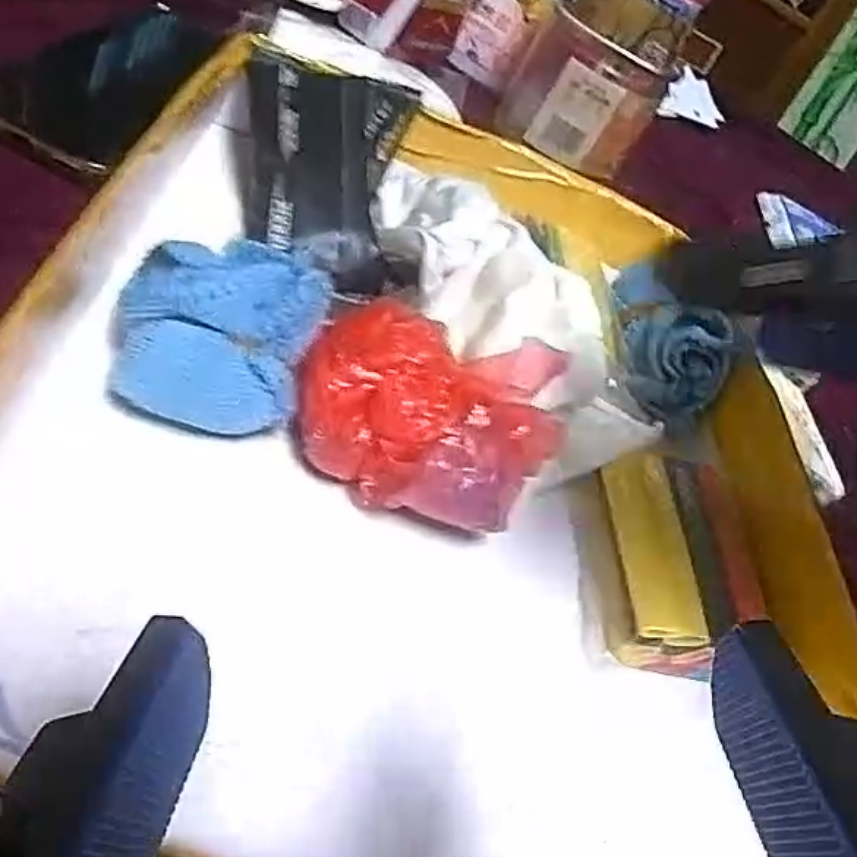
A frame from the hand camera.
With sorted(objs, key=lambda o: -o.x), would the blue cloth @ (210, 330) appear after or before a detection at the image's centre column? after
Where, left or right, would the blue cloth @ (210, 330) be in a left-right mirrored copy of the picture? right
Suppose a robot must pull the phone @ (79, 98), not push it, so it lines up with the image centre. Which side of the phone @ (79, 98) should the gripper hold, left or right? right
